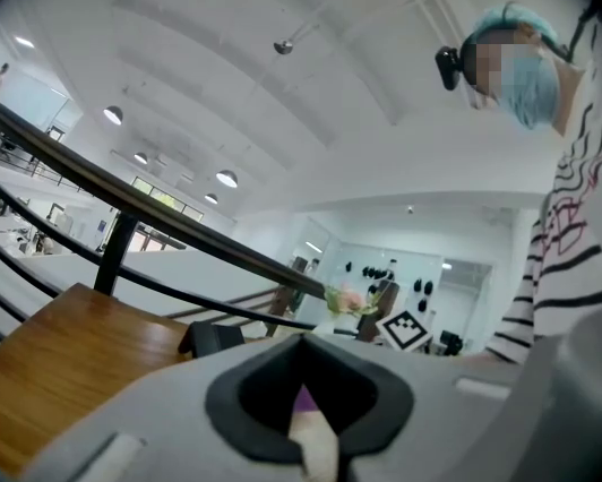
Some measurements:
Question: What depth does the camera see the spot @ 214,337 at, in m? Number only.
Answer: 0.41

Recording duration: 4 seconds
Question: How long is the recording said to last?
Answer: The recording is said to last 4 seconds.

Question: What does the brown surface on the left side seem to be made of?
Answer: The brown surface on the left seems to be made of wood.

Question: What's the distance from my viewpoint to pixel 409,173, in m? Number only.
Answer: 2.21

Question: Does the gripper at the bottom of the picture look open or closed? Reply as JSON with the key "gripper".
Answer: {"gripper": "open"}

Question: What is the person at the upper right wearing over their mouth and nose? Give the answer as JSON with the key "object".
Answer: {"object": "face mask"}

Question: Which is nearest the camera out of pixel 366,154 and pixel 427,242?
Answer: pixel 366,154

